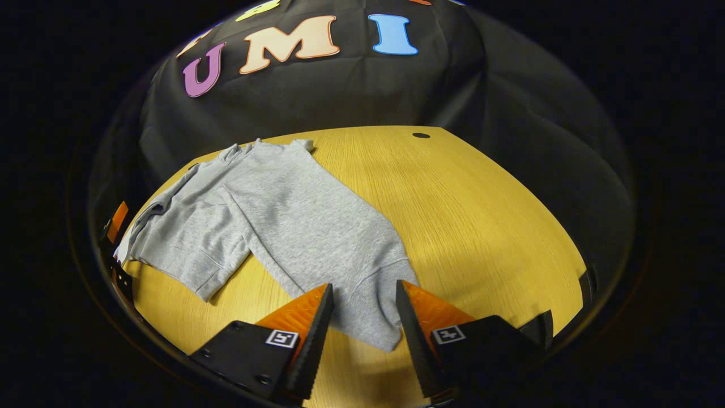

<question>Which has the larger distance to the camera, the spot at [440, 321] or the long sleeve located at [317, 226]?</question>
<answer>The long sleeve located at [317, 226].</answer>
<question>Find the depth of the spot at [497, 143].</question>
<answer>55.6 cm.</answer>
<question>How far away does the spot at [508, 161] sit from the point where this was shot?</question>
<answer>54.7 cm.</answer>
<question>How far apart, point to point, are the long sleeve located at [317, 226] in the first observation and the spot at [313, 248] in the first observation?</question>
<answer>3.4 cm.</answer>
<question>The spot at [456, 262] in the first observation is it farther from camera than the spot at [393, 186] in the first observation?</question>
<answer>Nope.</answer>
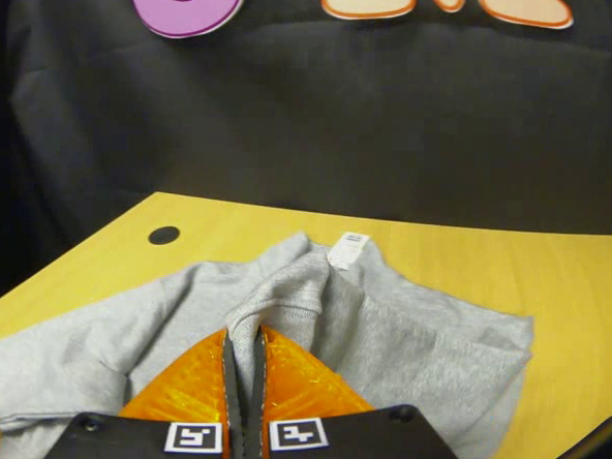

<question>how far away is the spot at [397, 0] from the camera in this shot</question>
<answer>32.5 cm.</answer>
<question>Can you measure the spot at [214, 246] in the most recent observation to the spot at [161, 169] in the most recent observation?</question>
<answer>26.1 cm.</answer>
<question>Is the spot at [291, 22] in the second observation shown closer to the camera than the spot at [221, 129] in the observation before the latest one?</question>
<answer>Yep.</answer>
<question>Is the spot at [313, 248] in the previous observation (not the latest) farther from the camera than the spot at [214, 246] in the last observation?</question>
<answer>Nope.</answer>
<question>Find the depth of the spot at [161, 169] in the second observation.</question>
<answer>63.8 cm.</answer>
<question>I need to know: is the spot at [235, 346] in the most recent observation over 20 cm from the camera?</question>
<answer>Nope.</answer>
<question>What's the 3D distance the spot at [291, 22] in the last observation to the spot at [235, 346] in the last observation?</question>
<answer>46.0 cm.</answer>
